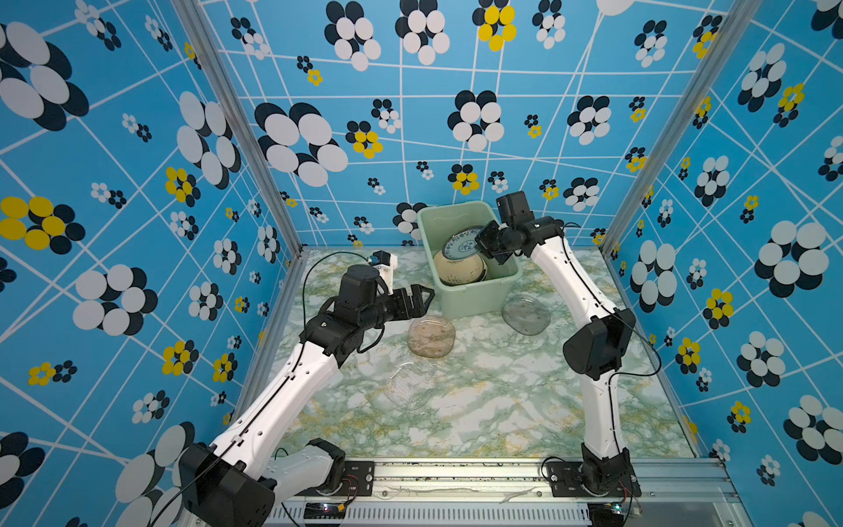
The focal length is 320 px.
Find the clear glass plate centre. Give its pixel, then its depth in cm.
(411, 385), 89.8 cm
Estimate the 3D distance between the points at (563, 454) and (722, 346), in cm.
46.2
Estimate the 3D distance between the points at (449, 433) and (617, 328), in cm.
48.1
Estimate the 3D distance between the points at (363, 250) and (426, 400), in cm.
61.8
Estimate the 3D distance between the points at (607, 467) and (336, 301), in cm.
61.7
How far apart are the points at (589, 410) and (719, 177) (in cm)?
65.1
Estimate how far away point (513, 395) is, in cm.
87.8
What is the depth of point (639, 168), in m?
1.003
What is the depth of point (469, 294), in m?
0.887
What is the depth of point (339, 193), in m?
1.091
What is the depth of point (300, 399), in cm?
46.3
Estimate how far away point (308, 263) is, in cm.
118.4
